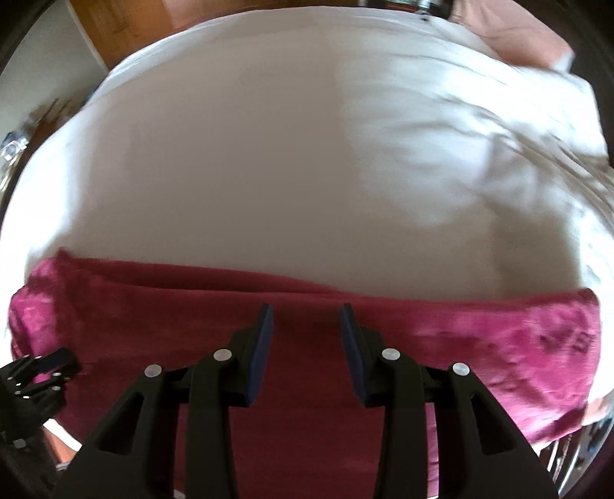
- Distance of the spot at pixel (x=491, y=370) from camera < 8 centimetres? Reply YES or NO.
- NO.
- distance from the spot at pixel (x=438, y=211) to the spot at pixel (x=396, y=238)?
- Approximately 6.5 centimetres.
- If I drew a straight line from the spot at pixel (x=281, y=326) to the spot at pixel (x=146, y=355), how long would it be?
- Approximately 14.2 centimetres.
